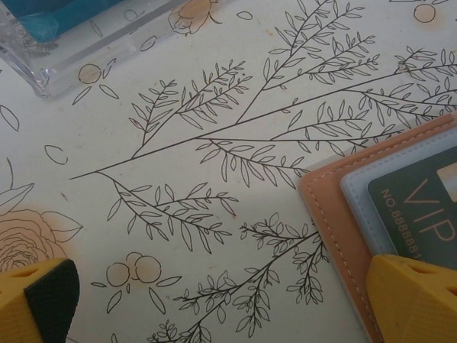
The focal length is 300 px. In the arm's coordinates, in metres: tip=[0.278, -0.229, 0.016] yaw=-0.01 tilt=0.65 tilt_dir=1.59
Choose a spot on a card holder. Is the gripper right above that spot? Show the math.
Card holder: pixel (333, 205)
Where the gripper would land: (221, 267)
Offset right in the image ≈ 0.039 m
Offset up in the image ≈ 0.020 m
Image right, in the arm's axes = (cos(yaw), sin(yaw)) = (cos(-0.01), sin(-0.01)) = (1.000, -0.010)
Image up, in the arm's axes = (-sin(yaw), cos(yaw)) = (0.010, 1.000)
Move = offset right × image right + offset up × image up = 0.039 × (1.000, -0.010) + 0.020 × (0.010, 1.000) = (0.039, 0.020) m
New position = tip + move = (0.278, -0.229) + (0.039, 0.020) = (0.317, -0.209) m
Length of the move = √(0.039² + 0.020²) = 0.044 m
Lined up (within 0.02 m)? 0.044 ≥ 0.02, so no
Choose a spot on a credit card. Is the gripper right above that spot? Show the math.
Credit card: pixel (424, 205)
Where the gripper would land: (221, 267)
Offset right in the image ≈ 0.065 m
Offset up in the image ≈ 0.020 m
Image right, in the arm's axes = (cos(yaw), sin(yaw)) = (cos(-0.01), sin(-0.01)) = (1.000, -0.010)
Image up, in the arm's axes = (-sin(yaw), cos(yaw)) = (0.010, 1.000)
Move = offset right × image right + offset up × image up = 0.065 × (1.000, -0.010) + 0.020 × (0.010, 1.000) = (0.065, 0.019) m
New position = tip + move = (0.278, -0.229) + (0.065, 0.019) = (0.343, -0.210) m
Length of the move = √(0.065² + 0.019²) = 0.068 m
Lined up (within 0.02 m)? 0.068 ≥ 0.02, so no
